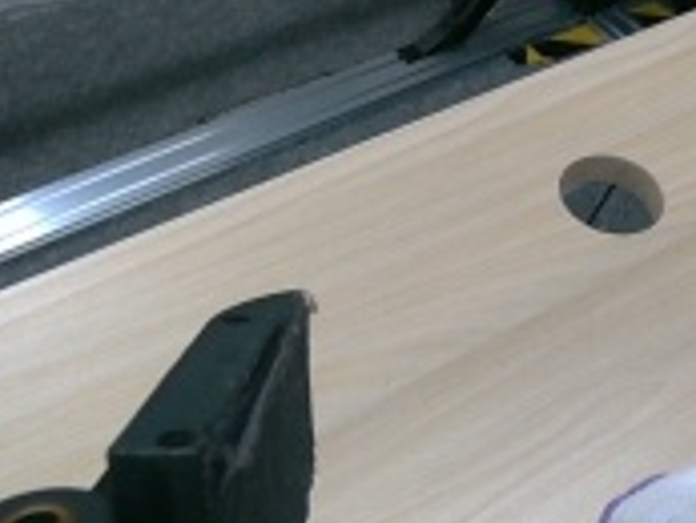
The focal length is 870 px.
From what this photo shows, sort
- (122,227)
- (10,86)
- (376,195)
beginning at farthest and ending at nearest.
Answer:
(10,86), (122,227), (376,195)

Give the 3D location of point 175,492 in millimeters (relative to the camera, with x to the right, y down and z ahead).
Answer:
(-13, 18, 70)

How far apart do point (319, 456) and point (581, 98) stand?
23.2 cm

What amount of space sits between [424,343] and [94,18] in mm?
1252

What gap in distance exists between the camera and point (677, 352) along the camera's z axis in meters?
0.339

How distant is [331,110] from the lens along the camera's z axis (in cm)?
131.5

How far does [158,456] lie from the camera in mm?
69

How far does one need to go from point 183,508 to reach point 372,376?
10.45 inches

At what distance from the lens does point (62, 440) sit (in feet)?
1.041

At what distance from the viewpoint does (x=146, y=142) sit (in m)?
1.281

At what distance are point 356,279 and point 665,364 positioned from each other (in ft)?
0.427

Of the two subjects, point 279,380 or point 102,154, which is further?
point 102,154

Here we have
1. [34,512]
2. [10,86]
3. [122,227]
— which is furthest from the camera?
[10,86]

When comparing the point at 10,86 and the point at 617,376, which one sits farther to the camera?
the point at 10,86

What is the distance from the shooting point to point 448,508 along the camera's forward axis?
0.985 ft

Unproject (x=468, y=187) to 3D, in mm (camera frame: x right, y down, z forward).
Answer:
(56, -34, 394)

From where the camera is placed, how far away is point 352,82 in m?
1.354

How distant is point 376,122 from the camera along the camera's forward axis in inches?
51.49

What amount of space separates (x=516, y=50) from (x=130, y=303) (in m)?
1.171

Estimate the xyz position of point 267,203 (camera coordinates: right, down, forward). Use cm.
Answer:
(-3.3, -2.5, 38.7)

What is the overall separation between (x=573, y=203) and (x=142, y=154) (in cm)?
93.8

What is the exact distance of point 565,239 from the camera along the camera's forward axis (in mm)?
375

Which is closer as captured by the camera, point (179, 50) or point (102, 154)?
point (102, 154)
